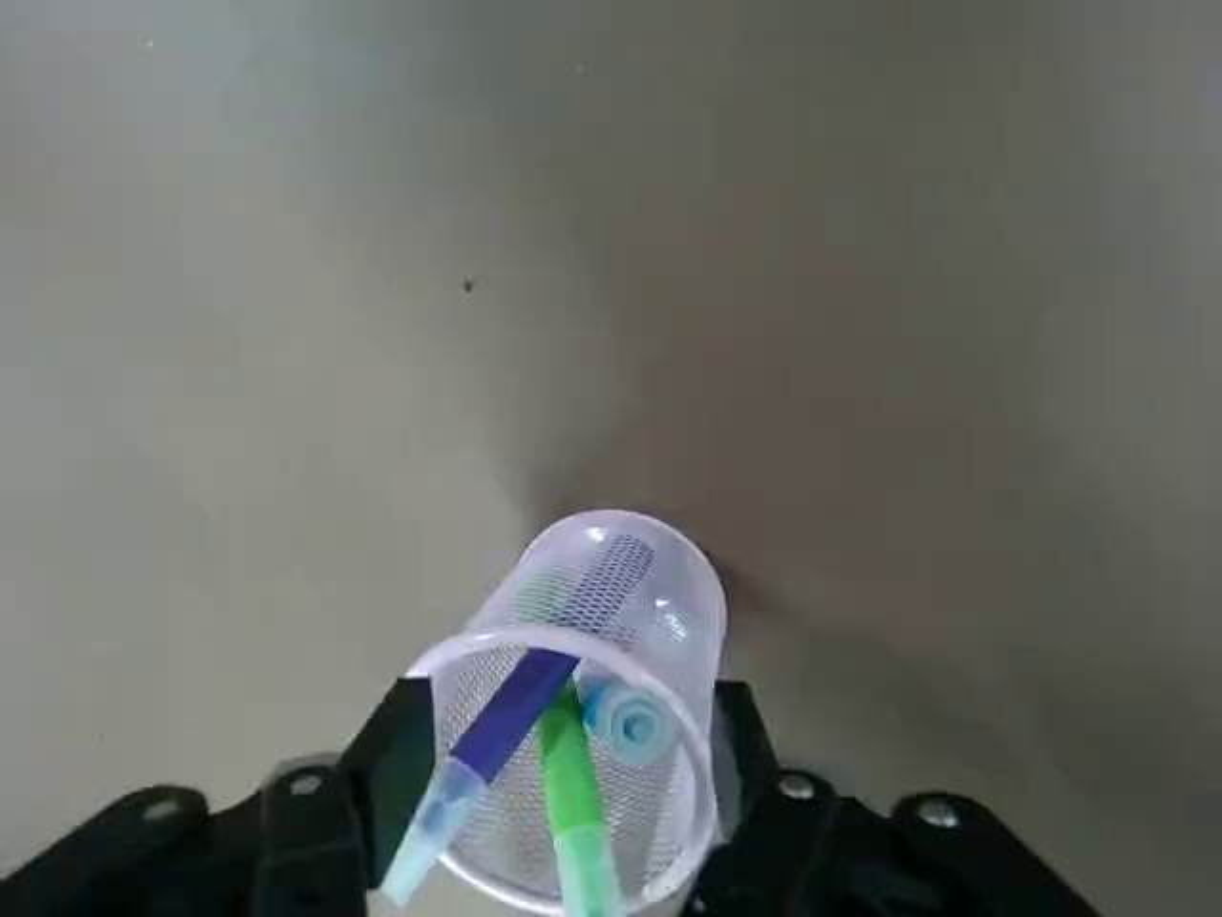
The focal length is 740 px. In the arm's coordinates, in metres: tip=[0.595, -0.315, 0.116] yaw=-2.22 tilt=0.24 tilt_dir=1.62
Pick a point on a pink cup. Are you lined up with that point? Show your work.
Pink cup: at (673, 597)
Going straight down, the gripper lands at: (609, 631)
Gap right in the picture ≈ 0.011 m
Gap up in the picture ≈ -0.007 m (measured in the arm's xy plane; from this camera angle, the point appears above the landing spot)
Picture right, in the arm's axes = (cos(yaw), sin(yaw)) = (cos(-2.22), sin(-2.22)) = (-0.605, -0.797)
Picture up, in the arm's axes = (-sin(yaw), cos(yaw)) = (0.797, -0.605)
Move = gap right * picture right + gap up * picture up = 0.011 * (-0.605, -0.797) + (-0.007) * (0.797, -0.605) = (-0.012, -0.005) m
Target = tip + move = (0.595, -0.315) + (-0.012, -0.005) = (0.583, -0.320) m
Length of the move = sqrt((-0.012)^2 + (-0.005)^2) = 0.013 m
Lined up (within 0.02 m)? 0.013 < 0.02, so yes
